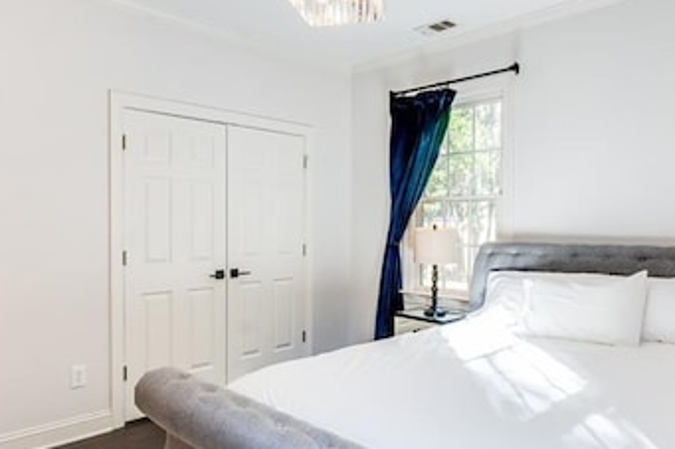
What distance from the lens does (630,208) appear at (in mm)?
3189

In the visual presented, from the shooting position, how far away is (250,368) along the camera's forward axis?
4.11 m

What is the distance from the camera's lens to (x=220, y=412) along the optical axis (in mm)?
1587

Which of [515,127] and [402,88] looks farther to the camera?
[402,88]

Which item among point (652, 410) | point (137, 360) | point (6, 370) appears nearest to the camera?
point (652, 410)

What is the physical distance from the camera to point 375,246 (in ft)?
15.1

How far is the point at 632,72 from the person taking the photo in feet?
10.4

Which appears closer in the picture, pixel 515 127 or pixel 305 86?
pixel 515 127

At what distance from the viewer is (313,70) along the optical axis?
4.53m

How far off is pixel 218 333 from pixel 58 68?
6.59 ft

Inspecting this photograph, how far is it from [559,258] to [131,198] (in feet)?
8.90

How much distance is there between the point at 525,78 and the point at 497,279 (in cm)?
145

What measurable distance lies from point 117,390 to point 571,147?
3272 millimetres

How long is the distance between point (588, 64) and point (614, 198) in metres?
0.86

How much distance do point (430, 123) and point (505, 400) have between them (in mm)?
2759

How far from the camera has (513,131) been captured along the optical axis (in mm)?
3715

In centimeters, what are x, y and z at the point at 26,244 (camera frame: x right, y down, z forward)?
(-172, 11, 295)

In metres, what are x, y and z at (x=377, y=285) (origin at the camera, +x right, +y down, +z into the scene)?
(0.35, 0.54, 4.60)

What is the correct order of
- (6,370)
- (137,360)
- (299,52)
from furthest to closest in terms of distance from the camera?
1. (299,52)
2. (137,360)
3. (6,370)

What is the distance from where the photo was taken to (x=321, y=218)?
461cm

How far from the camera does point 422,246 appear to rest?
12.5 ft

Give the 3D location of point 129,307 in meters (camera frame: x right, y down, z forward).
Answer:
(-1.33, 0.54, 3.40)

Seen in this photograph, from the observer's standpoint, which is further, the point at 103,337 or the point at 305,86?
the point at 305,86
